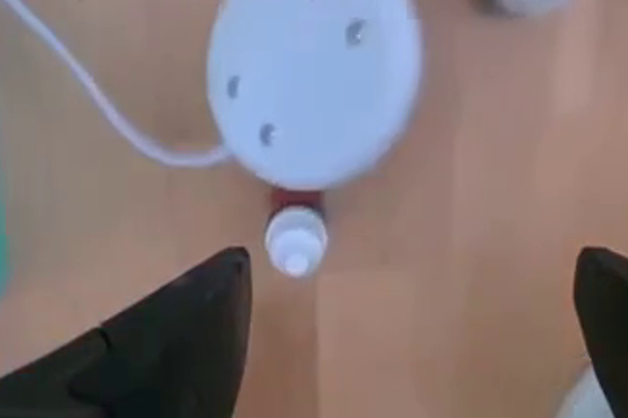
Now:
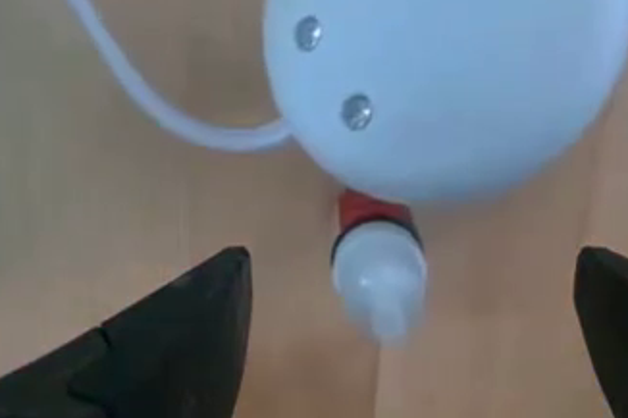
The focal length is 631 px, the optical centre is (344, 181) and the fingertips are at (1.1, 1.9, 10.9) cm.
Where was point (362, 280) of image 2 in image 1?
[283, 244]
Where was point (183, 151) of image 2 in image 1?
[160, 170]
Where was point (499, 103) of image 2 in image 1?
[349, 122]
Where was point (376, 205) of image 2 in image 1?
[294, 195]
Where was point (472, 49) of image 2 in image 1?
[330, 90]
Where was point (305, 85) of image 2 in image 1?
[236, 120]
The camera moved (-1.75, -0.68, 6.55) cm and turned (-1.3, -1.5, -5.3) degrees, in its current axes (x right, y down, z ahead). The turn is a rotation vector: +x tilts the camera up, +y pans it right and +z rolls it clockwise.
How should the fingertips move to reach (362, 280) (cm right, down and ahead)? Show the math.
Same point in image 1: (283, 244)
Lens distortion: small
With the camera's turn undone = (283, 244) rotated by (1.3, 1.5, 5.3) degrees = (295, 224)
Parallax in x = 295 - 362 = -67 px
Pixels from centre = 295 - 344 = -49 px
Depth = (focal length * move right - pixels from centre * move ahead) / parallax = (631 * (-1.75) - (-49) * 6.55) / (-67) = (-1104.25 - (-320.95)) / (-67) = -783.3 / (-67) = 11.7 cm
Right of the camera = (x - centre x) * depth / focal length = (362 - 344) * 11.7 / 631 = 0.3 cm
Down from the camera = (y - centre y) * depth / focal length = (280 - 181) * 11.7 / 631 = 1.8 cm
From the fingertips = (right, down, depth) - fingertips = (0.3, 1.8, 11.7) - (1.1, 1.9, 10.9) = (-0.8, -0.1, 0.8) cm
Between the fingers? maybe
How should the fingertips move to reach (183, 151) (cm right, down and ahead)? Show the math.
Same point in image 1: (160, 170)
Lens distortion: small
With the camera's turn undone = (160, 170) rotated by (1.3, 1.5, 5.3) degrees = (180, 140)
Parallax in y = 140 - 151 = -11 px
Pixels from centre = 140 - 181 = -41 px
Depth = (focal length * move down - pixels from centre * move ahead) / parallax = (631 * (-0.68) - (-41) * 6.55) / (-11) = (-429.08 - (-268.55)) / (-11) = -160.53 / (-11) = 14.6 cm
Right of the camera = (x - centre x) * depth / focal length = (183 - 344) * 14.6 / 631 = -3.7 cm
Down from the camera = (y - centre y) * depth / focal length = (151 - 181) * 14.6 / 631 = -0.7 cm
From the fingertips = (right, down, depth) - fingertips = (-3.7, -0.7, 14.6) - (1.1, 1.9, 10.9) = (-4.8, -2.6, 3.7) cm
Between the fingers? no
